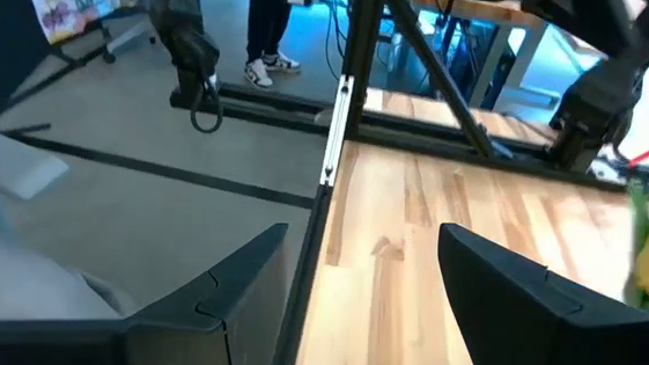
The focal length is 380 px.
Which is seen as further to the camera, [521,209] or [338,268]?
[521,209]

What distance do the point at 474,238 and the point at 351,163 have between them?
45.9 centimetres

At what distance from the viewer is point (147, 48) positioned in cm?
250.1

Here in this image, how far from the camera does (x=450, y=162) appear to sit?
0.58 metres

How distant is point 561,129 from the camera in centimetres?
57.2

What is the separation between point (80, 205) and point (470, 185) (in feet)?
4.91

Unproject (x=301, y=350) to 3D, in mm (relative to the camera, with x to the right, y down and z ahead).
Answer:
(-21, 152, 342)

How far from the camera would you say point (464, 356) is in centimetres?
35.4

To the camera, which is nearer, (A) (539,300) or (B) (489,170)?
(A) (539,300)

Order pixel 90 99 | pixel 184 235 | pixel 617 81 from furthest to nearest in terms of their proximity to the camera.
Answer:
1. pixel 90 99
2. pixel 184 235
3. pixel 617 81

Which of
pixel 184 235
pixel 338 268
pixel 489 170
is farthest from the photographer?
pixel 184 235

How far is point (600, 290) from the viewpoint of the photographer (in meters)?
0.43

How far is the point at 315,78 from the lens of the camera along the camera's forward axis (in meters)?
2.34

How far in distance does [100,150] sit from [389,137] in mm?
1590

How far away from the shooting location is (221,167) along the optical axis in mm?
1738

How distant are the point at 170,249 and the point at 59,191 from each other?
55.3 cm

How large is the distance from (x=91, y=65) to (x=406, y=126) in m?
2.31

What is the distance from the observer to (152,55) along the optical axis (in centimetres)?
244.3

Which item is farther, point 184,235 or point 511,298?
point 184,235

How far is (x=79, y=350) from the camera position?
34mm

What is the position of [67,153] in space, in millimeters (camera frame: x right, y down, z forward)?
(-1130, -128, 1686)

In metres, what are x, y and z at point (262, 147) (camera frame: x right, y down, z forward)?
(-0.306, -0.172, 1.874)

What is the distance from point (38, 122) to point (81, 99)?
0.25 metres
